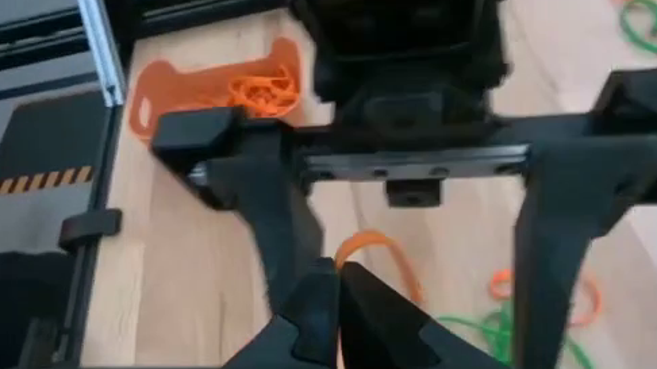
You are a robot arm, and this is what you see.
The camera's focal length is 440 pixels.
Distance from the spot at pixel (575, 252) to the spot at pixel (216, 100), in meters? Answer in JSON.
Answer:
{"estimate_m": 0.377}
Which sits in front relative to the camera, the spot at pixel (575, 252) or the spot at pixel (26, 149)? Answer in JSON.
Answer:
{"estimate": "spot at pixel (575, 252)"}
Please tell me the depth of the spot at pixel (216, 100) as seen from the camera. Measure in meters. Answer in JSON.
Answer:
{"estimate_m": 0.436}
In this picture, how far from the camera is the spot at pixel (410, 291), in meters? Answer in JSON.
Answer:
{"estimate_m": 0.317}
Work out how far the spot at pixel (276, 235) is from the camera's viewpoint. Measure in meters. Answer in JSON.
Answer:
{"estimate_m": 0.141}
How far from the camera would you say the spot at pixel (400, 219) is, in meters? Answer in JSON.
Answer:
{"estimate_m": 0.350}
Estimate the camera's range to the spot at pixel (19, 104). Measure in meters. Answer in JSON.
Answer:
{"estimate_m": 1.733}
